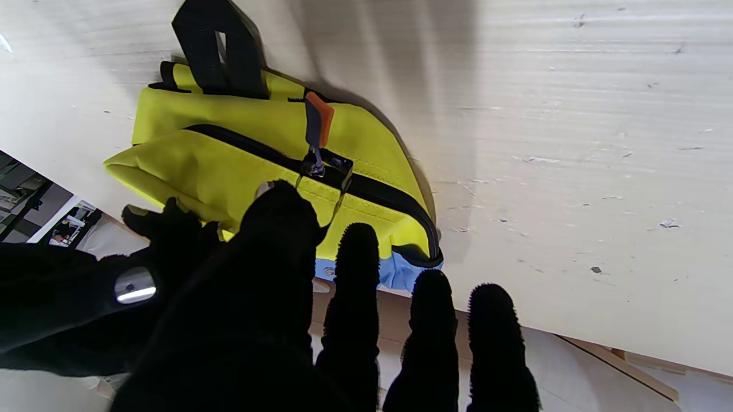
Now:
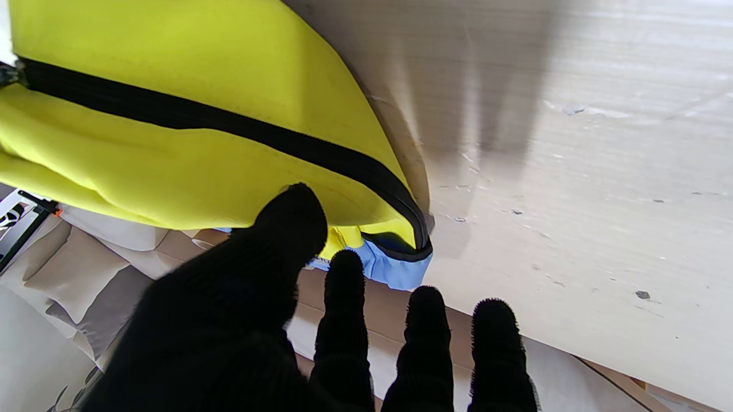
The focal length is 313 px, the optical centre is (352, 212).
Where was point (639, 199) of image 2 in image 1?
[575, 205]
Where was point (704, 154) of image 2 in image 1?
[600, 177]
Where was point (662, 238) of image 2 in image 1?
[595, 227]
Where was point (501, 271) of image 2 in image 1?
[495, 267]
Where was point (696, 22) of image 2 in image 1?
[577, 121]
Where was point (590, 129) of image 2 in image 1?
[538, 168]
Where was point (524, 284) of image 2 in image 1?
[514, 276]
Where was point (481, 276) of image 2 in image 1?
[480, 275]
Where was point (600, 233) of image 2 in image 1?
[558, 228]
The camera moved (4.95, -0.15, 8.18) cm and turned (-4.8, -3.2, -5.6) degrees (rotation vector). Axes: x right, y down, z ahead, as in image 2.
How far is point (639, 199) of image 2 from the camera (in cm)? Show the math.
Same point in image 1: (575, 205)
Lens distortion: small
With the camera's turn undone = (575, 205) rotated by (4.8, 3.2, 5.6) degrees = (604, 202)
Disparity in x = 604 - 639 = -35 px
Pixels from centre = 604 - 352 = 252 px
Depth = (focal length × move right - pixels from centre × move ahead) / disparity = (313 × 4.95 - 252 × 8.18) / (-35) = (1549.35 - 2061.36) / (-35) = -512.01 / (-35) = 14.6 cm
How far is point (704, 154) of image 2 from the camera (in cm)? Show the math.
Same point in image 1: (600, 177)
Lens distortion: too large to triangulate
Estimated depth ≈ 11.0 cm
